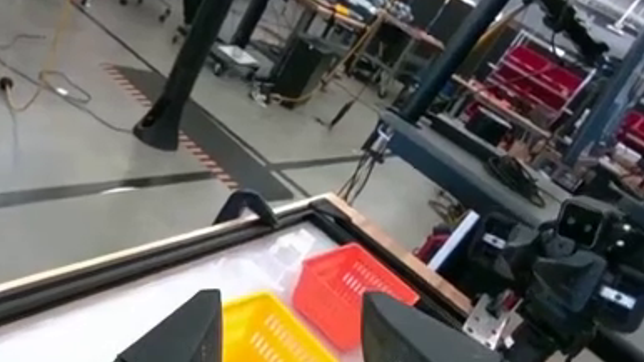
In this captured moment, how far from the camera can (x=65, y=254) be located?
1.717m

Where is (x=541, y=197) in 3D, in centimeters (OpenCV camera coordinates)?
(47.2, 4.0, 125.8)

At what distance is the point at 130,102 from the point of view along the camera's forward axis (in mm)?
3101

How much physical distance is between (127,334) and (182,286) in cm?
10.8

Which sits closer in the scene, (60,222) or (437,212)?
(60,222)

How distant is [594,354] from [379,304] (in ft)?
3.618

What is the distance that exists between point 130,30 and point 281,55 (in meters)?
1.268

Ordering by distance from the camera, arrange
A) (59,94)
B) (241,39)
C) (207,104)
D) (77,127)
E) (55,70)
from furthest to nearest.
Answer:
1. (241,39)
2. (207,104)
3. (55,70)
4. (59,94)
5. (77,127)

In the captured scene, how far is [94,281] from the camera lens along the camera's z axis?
473 mm

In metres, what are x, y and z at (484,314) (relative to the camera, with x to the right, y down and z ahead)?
(0.254, 0.213, 0.885)

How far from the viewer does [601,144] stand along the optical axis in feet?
3.592

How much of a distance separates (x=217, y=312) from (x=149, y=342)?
0.018m

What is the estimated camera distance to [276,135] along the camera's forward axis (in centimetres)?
394.5

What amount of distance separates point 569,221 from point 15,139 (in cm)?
218.8

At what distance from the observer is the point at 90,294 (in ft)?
1.546

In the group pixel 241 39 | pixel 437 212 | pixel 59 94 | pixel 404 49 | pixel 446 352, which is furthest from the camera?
pixel 404 49

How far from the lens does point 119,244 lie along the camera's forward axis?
1922 millimetres

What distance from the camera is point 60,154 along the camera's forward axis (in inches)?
88.37

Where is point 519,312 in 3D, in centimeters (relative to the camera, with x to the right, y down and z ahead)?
(26.7, 18.2, 77.1)

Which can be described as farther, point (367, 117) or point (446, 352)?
point (367, 117)

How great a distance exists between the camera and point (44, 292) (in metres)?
0.424

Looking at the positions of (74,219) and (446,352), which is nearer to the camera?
(446,352)

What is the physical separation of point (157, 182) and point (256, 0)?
276.9cm
